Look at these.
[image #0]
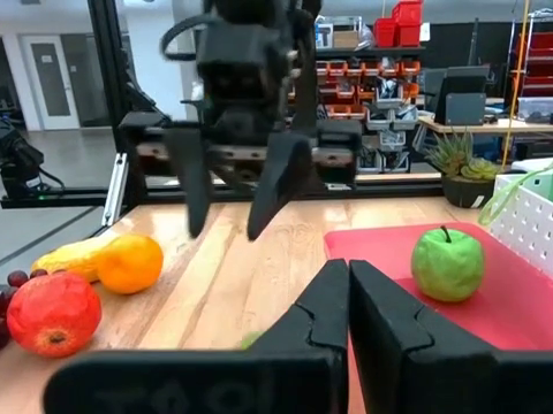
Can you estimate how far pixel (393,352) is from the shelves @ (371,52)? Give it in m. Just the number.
2.197

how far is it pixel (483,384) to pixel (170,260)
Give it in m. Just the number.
0.552

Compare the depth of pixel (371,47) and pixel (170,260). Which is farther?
pixel (371,47)

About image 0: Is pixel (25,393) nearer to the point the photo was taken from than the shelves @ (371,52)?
yes

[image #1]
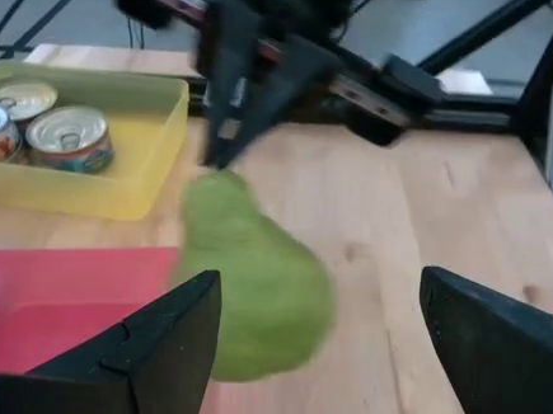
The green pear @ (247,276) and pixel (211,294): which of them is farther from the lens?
green pear @ (247,276)

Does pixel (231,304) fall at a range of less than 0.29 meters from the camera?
yes

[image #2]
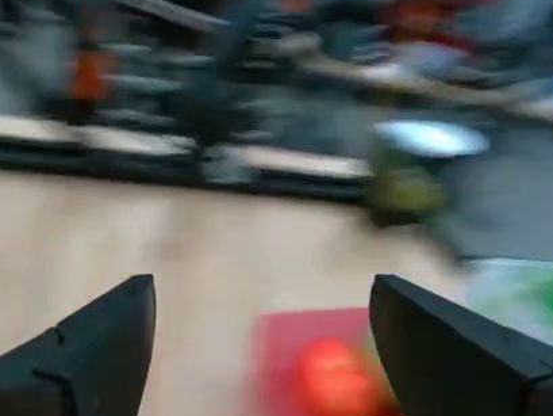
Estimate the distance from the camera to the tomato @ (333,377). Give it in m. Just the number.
0.330

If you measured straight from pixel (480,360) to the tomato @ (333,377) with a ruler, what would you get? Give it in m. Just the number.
0.281

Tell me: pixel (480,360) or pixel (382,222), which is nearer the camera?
pixel (480,360)

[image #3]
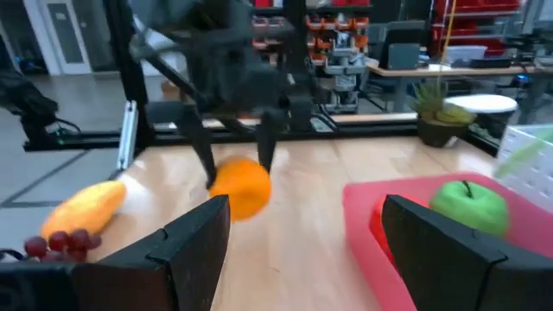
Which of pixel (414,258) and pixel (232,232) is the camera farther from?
pixel (232,232)

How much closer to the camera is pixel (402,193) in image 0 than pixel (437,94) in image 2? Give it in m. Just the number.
1.758

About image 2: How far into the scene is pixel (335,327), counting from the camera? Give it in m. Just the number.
0.377

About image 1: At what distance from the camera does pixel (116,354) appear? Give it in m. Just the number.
0.063

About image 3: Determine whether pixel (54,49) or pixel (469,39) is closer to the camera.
pixel (469,39)

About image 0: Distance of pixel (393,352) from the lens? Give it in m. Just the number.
0.061

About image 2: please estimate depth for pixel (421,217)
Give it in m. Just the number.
0.706

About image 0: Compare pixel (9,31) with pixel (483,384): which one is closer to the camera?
pixel (483,384)

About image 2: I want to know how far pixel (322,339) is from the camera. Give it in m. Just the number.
0.361

